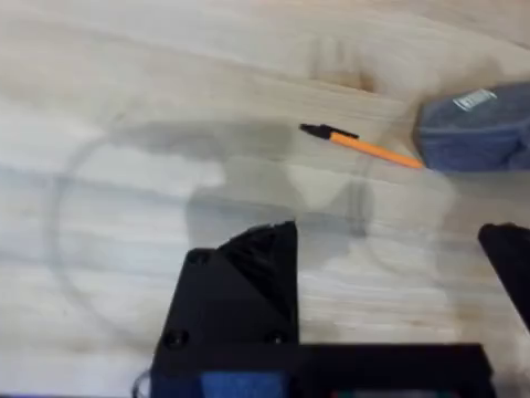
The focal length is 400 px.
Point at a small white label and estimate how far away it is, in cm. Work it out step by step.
Pixel: (477, 97)
Edge pixels: (458, 106), (492, 93)
Apparent size = √((492 - 458)² + (106 - 93)²) = 36 px
True size ≈ 3.9 cm
Distance from the camera = focal length · true size / apparent size = 400 · 3.9 / 36 = 43.3 cm
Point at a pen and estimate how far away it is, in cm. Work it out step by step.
Pixel: (322, 132)
Edge pixels: (301, 124), (421, 163)
Apparent size = √((421 - 301)² + (163 - 124)²) = 126 px
True size ≈ 14.3 cm
Distance from the camera = focal length · true size / apparent size = 400 · 14.3 / 126 = 45.4 cm
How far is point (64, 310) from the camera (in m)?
0.389
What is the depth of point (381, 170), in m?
0.448
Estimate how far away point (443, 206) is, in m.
0.471
